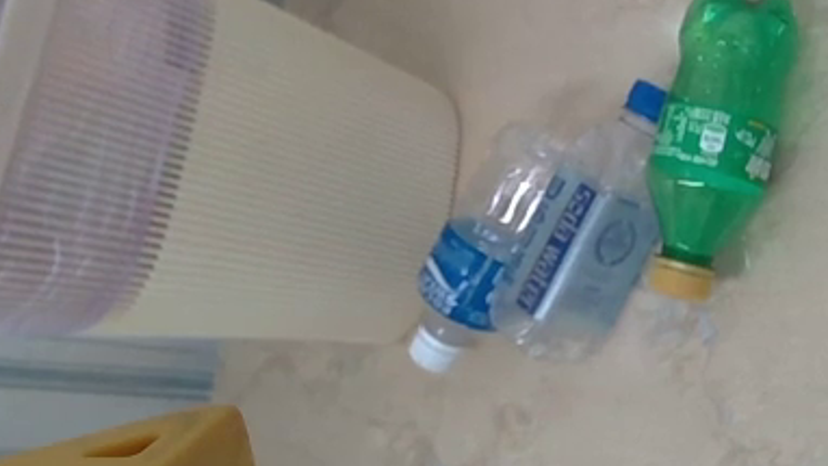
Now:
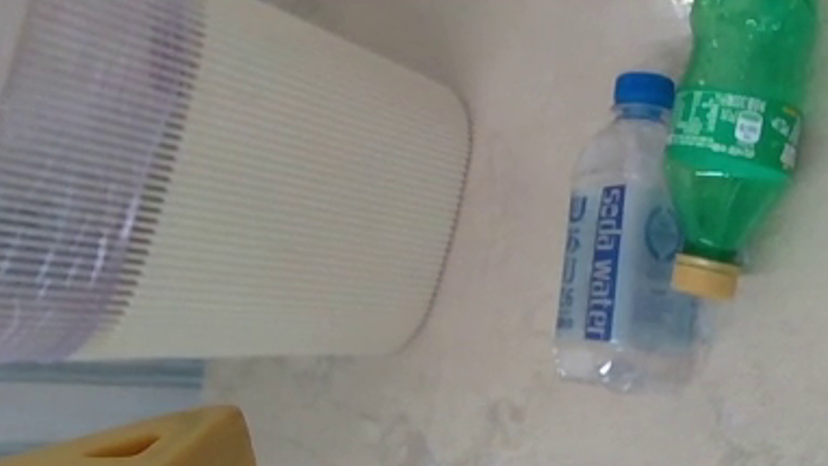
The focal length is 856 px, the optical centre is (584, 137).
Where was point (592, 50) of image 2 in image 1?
[600, 67]
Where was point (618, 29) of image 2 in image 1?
[625, 46]
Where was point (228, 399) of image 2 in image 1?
[236, 410]
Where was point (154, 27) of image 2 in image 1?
[185, 36]
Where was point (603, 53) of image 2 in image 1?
[610, 69]
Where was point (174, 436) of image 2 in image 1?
on the gripper
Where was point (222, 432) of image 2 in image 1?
on the gripper
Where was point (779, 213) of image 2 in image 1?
[779, 219]
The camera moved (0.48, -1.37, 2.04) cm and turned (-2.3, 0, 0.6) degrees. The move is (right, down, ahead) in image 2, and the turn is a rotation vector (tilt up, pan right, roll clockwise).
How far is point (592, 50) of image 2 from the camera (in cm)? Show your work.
Same point in image 1: (600, 67)
Lens distortion: small
Corrected for the turn = (600, 67) rotated by (2.3, 0, -0.6) degrees = (599, 32)
Disparity in y = 32 - 50 = -18 px
Pixels from centre = 32 - 137 = -105 px
Depth = (focal length * move down - pixels from centre * move ahead) / disparity = (856 * (-1.37) - (-105) * 2.04) / (-18) = (-1172.72 - (-214.2)) / (-18) = -958.52 / (-18) = 53.3 cm
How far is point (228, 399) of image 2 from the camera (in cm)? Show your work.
Same point in image 1: (236, 410)
Lens distortion: small
Corrected for the turn = (236, 410) rotated by (2.3, 0, -0.6) degrees = (243, 376)
Disparity in y = 376 - 399 = -23 px
Pixels from centre = 376 - 137 = 239 px
Depth = (focal length * move down - pixels from centre * move ahead) / disparity = (856 * (-1.37) - 239 * 2.04) / (-23) = (-1172.72 - 487.56) / (-23) = -1660.28 / (-23) = 72.2 cm
